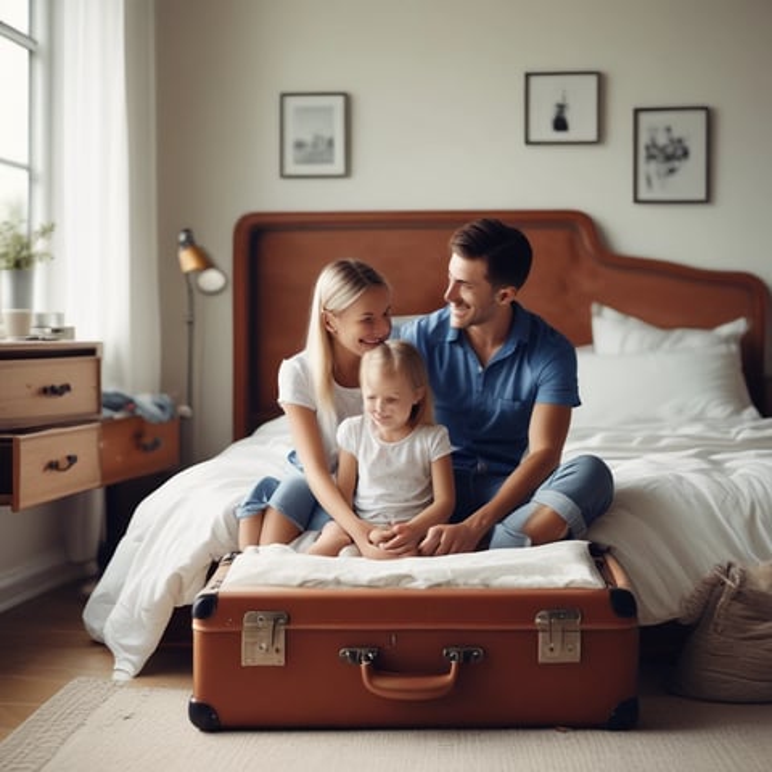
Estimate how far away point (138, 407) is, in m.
3.654
